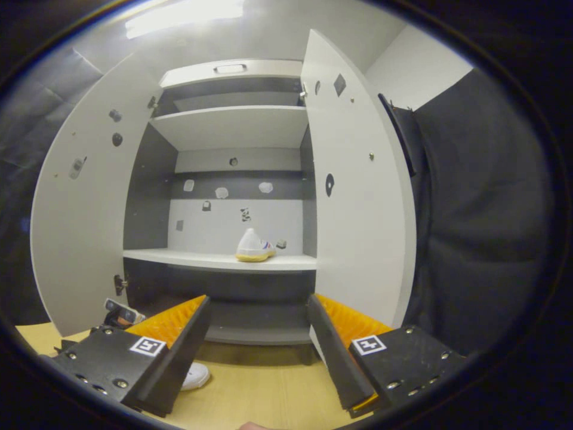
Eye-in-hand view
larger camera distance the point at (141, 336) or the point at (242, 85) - the point at (242, 85)
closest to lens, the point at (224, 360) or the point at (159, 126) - the point at (224, 360)
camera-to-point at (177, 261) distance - 342 millimetres
